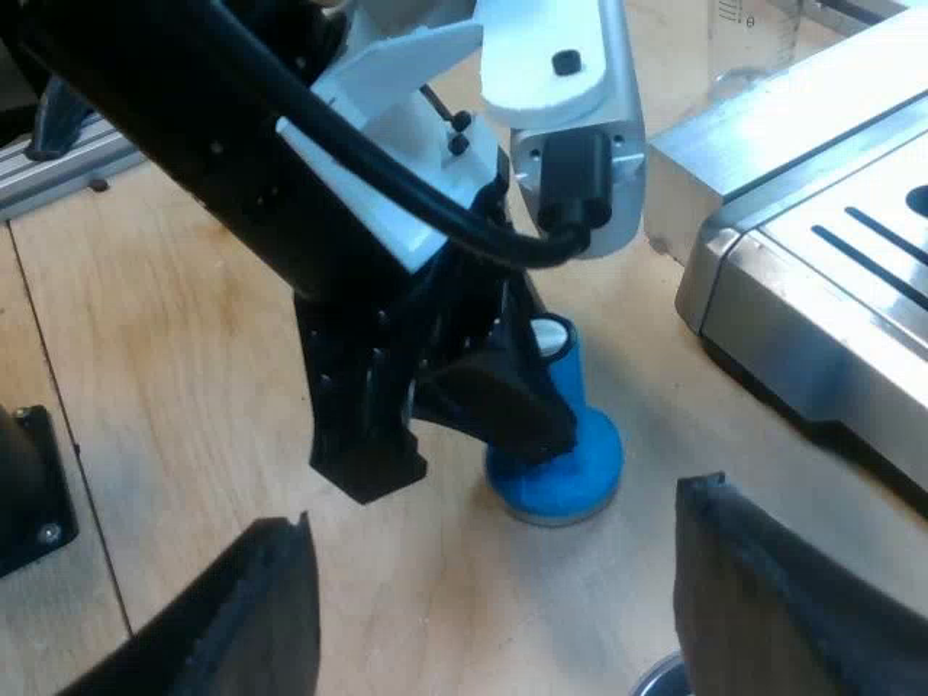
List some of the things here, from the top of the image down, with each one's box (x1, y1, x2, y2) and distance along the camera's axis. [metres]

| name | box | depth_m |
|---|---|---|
| clear measuring cup | [708, 0, 802, 100] | 0.428 |
| silver espresso machine | [645, 0, 928, 489] | 0.322 |

